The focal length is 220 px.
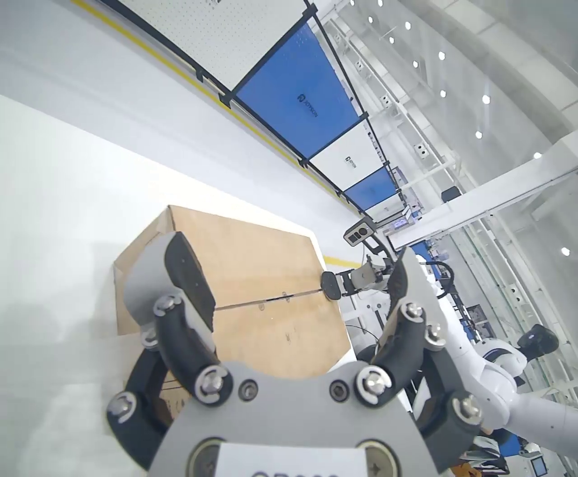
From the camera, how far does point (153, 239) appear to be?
0.235 metres

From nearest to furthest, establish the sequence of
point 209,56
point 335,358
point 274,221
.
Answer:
point 335,358, point 274,221, point 209,56

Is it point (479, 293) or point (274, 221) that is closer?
point (274, 221)

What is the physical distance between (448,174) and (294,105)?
4706mm

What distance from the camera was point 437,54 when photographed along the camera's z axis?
4264 mm

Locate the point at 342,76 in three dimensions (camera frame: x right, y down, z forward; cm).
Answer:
(59.0, -205.2, 264.2)

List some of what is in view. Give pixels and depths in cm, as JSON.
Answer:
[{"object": "box", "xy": [252, 289], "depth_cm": 26.0}]

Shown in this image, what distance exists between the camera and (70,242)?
10.50 inches

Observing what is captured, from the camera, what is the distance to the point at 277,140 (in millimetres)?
2919

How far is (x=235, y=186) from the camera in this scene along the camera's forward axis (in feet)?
5.656

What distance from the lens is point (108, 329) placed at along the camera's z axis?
262mm

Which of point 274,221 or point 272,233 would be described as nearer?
point 272,233

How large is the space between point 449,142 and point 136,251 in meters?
6.794

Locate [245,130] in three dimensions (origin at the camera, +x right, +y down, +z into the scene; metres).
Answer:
(-0.534, -1.175, 2.301)

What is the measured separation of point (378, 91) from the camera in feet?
15.900

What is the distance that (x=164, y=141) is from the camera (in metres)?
1.309

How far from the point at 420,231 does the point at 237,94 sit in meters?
5.253

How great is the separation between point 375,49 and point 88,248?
6.347m
